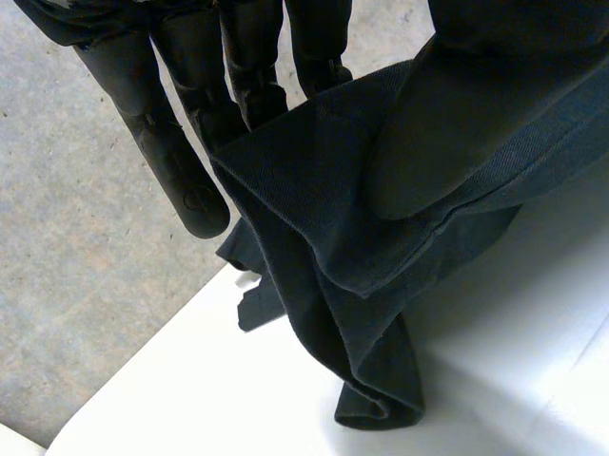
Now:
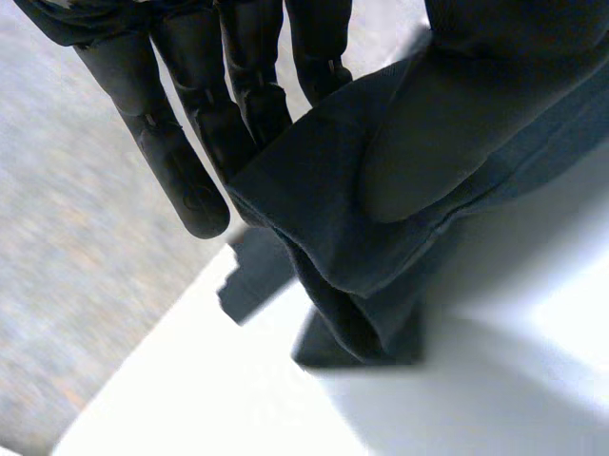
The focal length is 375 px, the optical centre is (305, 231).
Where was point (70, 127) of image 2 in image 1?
[97, 139]
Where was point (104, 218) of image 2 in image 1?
[120, 224]
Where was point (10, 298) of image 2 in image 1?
[29, 292]
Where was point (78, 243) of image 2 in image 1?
[95, 246]
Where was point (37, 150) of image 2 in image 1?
[65, 158]
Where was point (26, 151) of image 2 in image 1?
[55, 159]
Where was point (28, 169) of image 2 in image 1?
[55, 175]
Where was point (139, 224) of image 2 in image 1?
[152, 232]
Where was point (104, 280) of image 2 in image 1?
[115, 282]
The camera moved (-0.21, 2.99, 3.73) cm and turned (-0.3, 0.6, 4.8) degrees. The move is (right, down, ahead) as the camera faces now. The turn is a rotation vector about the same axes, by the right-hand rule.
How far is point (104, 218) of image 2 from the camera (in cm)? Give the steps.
Same point in image 1: (120, 224)
Lens distortion: small
Without the rotation = (120, 224) rotated by (0.3, -0.6, -4.8) degrees = (115, 238)
Disparity in y = 238 - 218 = 20 px
Pixels from centre = 238 - 231 = 7 px
Depth = (focal length × move down - pixels from centre × move ahead) / disparity = (375 × 2.99 - 7 × 3.73) / 20 = (1121.25 - 26.11) / 20 = 1095.14 / 20 = 54.8 cm
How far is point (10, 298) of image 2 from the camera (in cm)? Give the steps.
Same point in image 1: (29, 292)
Lens distortion: small
Without the rotation = (29, 292) rotated by (0.3, -0.6, -4.8) degrees = (29, 314)
Disparity in x = 29 - 10 = 19 px
Pixels from centre = 29 - 305 = -276 px
Depth = (focal length × move right - pixels from centre × move ahead) / disparity = (375 × (-0.21) - (-276) × 3.73) / 19 = (-78.75 - (-1029.48)) / 19 = 950.73 / 19 = 50.0 cm
